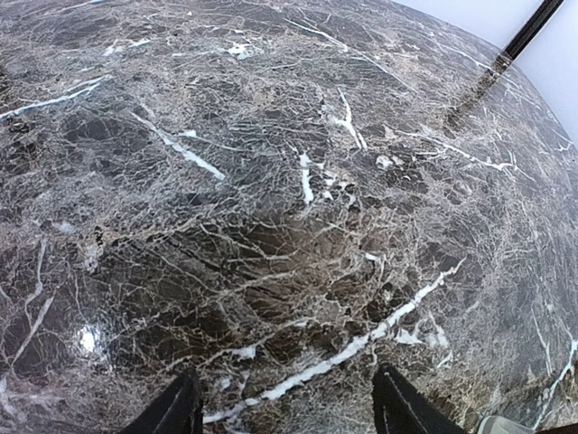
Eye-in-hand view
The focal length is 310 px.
Q1. Please tell me the depth of the spot at column 421, row 53 as seen from the camera. Answer in a sentence.
A1. That's 35.4 cm.

Q2. Depth check: is the spot at column 442, row 278 in front of the spot at column 248, row 271 from the camera's point of view? True or false?
A2. false

Q3. please estimate depth for the spot at column 205, row 148
Tell me briefly.
A3. 19.2 cm.

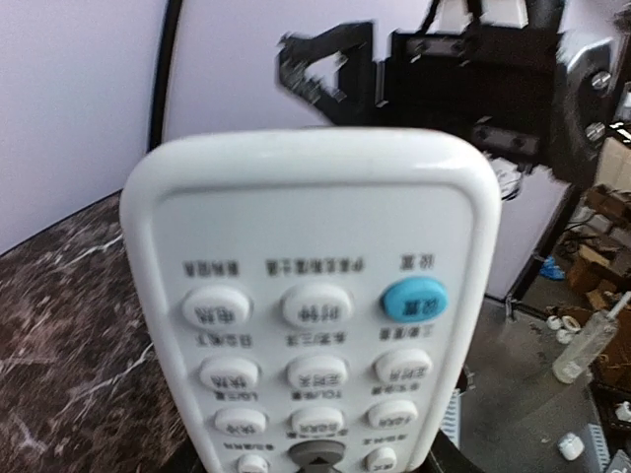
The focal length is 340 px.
Q4. Please tell me the depth of the spot at column 286, row 237 as seen from the camera. Answer in a sentence.
A4. That's 4.3 cm.

Q5. Depth check: is the spot at column 498, row 72 in front of the spot at column 458, row 98 from the camera's point of view? True or false?
A5. true

Q6. please estimate depth for the spot at column 595, row 230
Tell me briefly.
A6. 303.8 cm.

